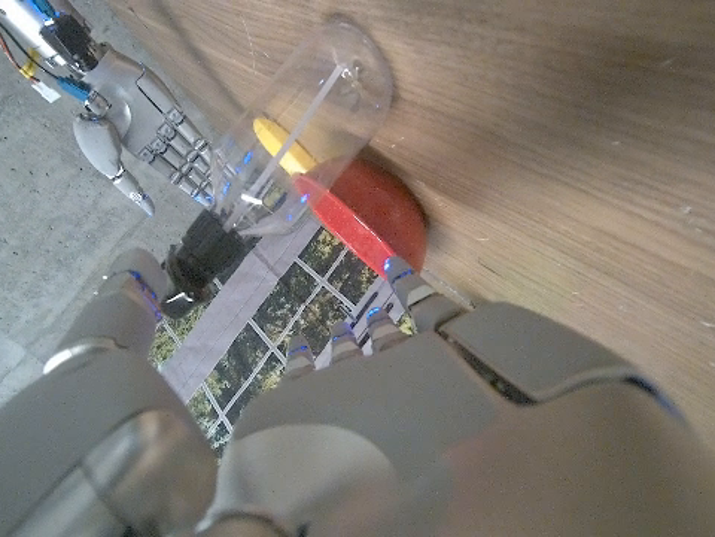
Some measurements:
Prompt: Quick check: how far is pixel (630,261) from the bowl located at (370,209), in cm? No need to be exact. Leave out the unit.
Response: 16

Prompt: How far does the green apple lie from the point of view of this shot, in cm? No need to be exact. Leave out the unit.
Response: Not in this picture.

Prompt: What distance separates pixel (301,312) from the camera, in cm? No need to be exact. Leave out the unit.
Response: 83

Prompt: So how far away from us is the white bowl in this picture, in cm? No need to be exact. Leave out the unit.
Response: Not in view.

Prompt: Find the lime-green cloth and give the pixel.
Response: Can't see any lime-green cloth.

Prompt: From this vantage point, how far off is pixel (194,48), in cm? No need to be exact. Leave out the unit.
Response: 45

